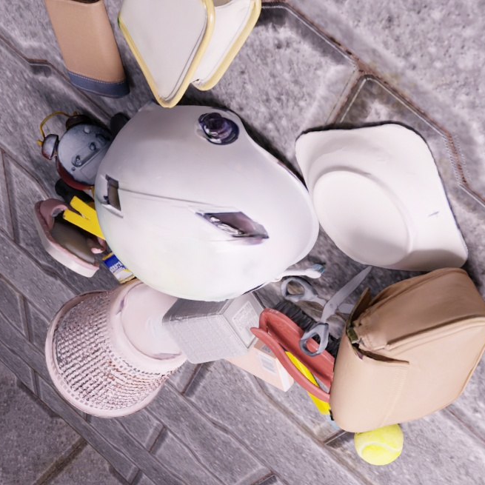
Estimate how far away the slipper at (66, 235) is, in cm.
104.2
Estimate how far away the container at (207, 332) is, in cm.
95.2
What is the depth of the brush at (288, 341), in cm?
88.0
